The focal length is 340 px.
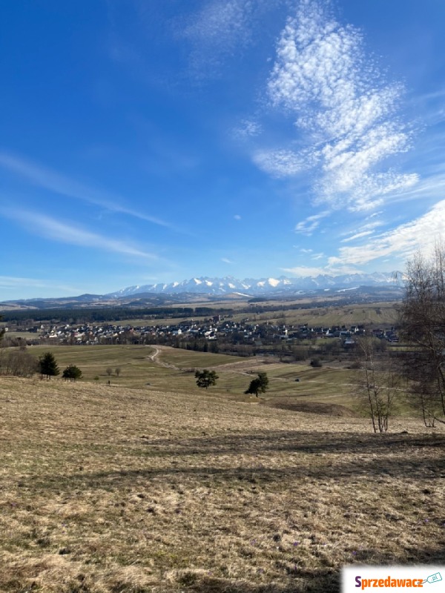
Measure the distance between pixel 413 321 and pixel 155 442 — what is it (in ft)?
51.0

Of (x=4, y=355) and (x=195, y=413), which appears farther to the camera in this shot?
(x=4, y=355)

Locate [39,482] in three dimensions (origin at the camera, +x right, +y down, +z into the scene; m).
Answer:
(-5.78, 5.87, 10.86)

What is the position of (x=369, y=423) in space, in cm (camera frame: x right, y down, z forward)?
(1619, 1399, 3778)

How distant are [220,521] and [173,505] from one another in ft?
5.44

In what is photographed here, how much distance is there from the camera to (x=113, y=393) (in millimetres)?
37688

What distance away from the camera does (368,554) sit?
726 cm

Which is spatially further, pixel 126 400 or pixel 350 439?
pixel 126 400

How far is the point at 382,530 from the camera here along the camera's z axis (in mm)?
8508

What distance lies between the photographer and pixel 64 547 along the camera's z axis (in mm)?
6914

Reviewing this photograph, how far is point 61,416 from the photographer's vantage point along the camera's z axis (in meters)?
22.5

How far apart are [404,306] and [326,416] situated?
995 inches

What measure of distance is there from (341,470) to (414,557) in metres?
7.01

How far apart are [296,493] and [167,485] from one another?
424cm

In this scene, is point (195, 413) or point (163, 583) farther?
point (195, 413)

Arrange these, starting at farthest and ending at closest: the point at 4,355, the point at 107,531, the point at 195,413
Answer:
the point at 4,355
the point at 195,413
the point at 107,531

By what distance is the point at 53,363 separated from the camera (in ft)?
171

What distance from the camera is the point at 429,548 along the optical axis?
7605 mm

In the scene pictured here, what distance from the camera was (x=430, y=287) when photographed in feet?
63.2

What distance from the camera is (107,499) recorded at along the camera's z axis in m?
9.82

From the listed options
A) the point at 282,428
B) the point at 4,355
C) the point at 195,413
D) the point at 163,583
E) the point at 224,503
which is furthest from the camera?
the point at 4,355

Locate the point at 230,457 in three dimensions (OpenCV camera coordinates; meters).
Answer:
(0.35, 7.29, 15.52)

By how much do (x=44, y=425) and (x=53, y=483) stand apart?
31.3 feet
